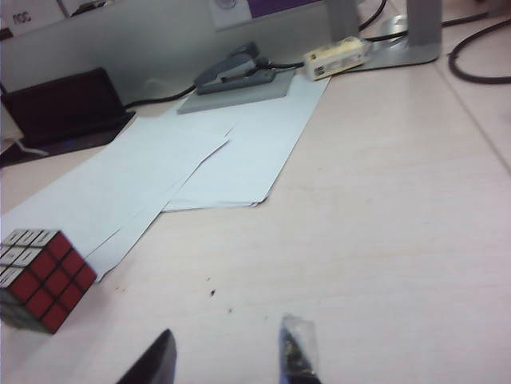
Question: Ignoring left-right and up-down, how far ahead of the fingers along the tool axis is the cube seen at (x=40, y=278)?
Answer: Roughly 13.4 centimeters ahead of the tips.

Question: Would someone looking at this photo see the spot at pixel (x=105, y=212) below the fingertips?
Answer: No.

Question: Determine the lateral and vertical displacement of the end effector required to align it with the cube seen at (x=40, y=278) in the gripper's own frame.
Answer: The gripper should go 15.9 centimeters to the left and 11.7 centimeters down.

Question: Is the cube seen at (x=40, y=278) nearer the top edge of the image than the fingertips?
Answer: Yes.

